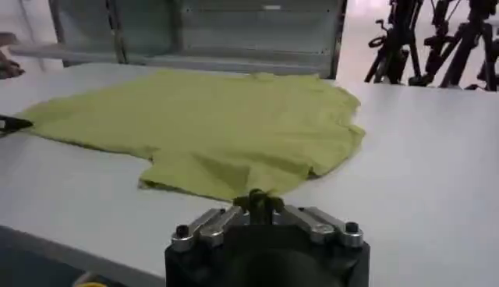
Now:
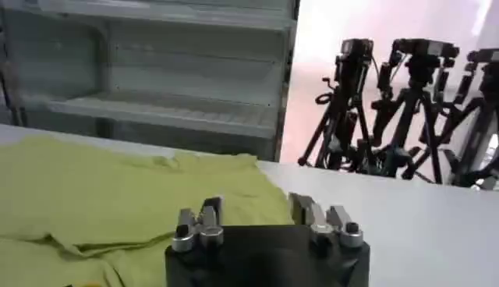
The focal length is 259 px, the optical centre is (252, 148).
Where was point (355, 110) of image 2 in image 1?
[406, 47]
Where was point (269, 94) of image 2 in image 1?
[323, 41]
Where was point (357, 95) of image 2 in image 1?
[410, 33]
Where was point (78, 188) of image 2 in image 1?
[206, 89]
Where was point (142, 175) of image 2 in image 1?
[241, 84]
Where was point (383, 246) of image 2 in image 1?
[409, 111]
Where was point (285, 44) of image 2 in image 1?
out of view
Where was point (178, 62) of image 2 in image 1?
[240, 18]
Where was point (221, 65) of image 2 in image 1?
[279, 18]
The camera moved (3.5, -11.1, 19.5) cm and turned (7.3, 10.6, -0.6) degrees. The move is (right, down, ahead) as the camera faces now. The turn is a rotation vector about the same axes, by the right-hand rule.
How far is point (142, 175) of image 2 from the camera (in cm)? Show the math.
Same point in image 1: (241, 84)
Lens distortion: small
With the camera's turn undone = (241, 84) rotated by (-7.3, -10.6, 0.6) degrees = (193, 117)
Parallax in y = 117 - 175 = -58 px
Pixels from centre = 117 - 148 = -31 px
Depth = (focal length * move down - pixels from centre * move ahead) / parallax = (259 * (-11.1) - (-31) * 19.5) / (-58) = (-2874.9 - (-604.5)) / (-58) = -2270.4 / (-58) = 39.1 cm
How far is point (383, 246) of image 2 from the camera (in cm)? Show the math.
Same point in image 1: (409, 111)
Lens distortion: small
With the camera's turn undone = (409, 111) rotated by (-7.3, -10.6, 0.6) degrees = (349, 147)
Parallax in y = 147 - 246 = -99 px
Pixels from centre = 147 - 148 = -1 px
Depth = (focal length * move down - pixels from centre * move ahead) / parallax = (259 * (-11.1) - (-1) * 19.5) / (-99) = (-2874.9 - (-19.5)) / (-99) = -2855.4 / (-99) = 28.8 cm
